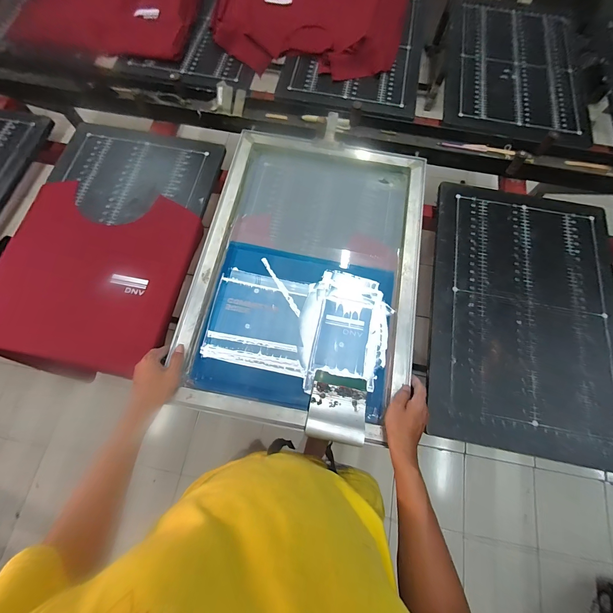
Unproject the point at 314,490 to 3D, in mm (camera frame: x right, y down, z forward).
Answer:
(10, 228, 361)

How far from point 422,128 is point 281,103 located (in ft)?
1.273

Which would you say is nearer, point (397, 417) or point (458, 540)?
point (397, 417)

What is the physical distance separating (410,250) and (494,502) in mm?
1160

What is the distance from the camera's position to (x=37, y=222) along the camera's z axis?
65.7 cm

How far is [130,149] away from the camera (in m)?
0.732

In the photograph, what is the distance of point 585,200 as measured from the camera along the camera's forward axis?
1015 millimetres

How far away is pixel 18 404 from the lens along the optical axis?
1.281 metres

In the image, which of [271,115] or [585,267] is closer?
[585,267]

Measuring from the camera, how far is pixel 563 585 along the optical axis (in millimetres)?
1046

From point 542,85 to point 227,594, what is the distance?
1.274 meters

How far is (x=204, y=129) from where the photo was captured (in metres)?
0.754

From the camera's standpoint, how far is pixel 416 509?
1.385ft

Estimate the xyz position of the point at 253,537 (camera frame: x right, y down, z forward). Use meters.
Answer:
(-0.051, 0.224, 0.283)

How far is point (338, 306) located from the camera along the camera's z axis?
2.041ft

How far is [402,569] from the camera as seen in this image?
0.405 meters

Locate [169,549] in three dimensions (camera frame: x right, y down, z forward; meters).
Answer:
(-0.120, 0.213, 0.256)

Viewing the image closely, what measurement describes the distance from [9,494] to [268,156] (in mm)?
1667

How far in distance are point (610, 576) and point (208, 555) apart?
155.8 centimetres

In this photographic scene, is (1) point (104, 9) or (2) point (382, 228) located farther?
(1) point (104, 9)

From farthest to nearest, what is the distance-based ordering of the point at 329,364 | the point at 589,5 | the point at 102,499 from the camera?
the point at 589,5 > the point at 329,364 > the point at 102,499

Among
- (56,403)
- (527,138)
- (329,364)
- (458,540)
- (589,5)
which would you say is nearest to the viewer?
(329,364)

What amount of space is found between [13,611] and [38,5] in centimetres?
148.8
